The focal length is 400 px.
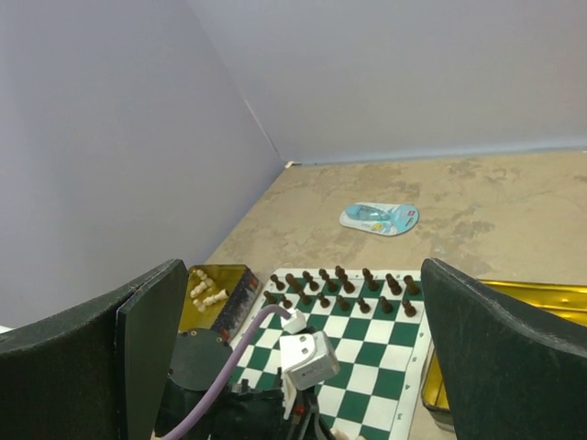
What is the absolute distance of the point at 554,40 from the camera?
0.560m

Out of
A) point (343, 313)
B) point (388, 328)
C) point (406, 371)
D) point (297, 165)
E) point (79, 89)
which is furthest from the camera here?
point (297, 165)

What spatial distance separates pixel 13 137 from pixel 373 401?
71.6cm

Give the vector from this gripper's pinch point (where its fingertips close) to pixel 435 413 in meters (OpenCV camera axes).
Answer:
(0.144, 0.184, 0.254)

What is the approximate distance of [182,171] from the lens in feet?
3.033

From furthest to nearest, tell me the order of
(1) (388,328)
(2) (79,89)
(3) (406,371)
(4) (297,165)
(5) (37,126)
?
1. (4) (297,165)
2. (2) (79,89)
3. (5) (37,126)
4. (1) (388,328)
5. (3) (406,371)

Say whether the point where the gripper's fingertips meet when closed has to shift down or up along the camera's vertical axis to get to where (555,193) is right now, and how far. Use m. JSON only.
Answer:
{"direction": "up", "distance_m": 0.057}

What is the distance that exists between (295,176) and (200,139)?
0.254 meters

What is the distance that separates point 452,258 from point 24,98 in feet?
2.504

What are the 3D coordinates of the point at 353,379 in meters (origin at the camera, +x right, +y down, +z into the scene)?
(0.080, 0.212, 0.521)

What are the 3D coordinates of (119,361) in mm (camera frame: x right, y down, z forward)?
(-42, 34, 97)

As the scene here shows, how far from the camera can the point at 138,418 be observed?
0.354 feet

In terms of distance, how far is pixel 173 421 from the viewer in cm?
32.2

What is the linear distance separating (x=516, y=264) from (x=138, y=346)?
1.795 ft

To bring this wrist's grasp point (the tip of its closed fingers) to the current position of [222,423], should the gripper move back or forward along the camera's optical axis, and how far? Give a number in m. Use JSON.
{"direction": "forward", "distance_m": 0.206}

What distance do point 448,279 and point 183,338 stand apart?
0.859 feet

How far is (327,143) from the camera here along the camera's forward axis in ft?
3.227

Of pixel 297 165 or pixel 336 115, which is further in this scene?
pixel 297 165

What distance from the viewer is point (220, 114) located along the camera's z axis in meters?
0.992

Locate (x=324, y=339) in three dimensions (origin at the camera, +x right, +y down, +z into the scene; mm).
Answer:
(28, 107, 354)

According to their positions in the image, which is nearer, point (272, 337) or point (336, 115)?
point (272, 337)

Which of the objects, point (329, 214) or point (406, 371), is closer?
point (406, 371)

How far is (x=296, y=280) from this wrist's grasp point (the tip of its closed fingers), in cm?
58.7

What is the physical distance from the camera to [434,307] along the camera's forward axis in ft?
0.435

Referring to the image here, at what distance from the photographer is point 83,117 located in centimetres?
77.2

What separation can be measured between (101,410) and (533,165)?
2.402 feet

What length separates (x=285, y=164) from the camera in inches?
45.14
